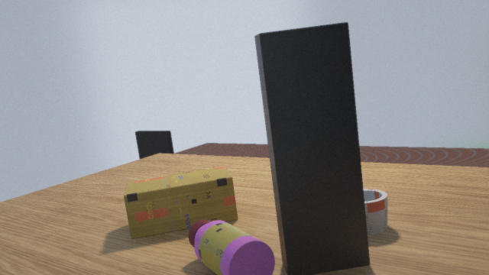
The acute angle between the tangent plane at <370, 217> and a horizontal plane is 86°.
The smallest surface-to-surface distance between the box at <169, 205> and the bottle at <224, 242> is 7.9 centimetres.
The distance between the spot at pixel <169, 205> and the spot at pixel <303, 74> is 25.2 centimetres.
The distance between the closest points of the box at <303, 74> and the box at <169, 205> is 13.9 centimetres.
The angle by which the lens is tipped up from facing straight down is 80°.
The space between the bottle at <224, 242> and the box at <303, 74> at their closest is 1.1 centimetres.
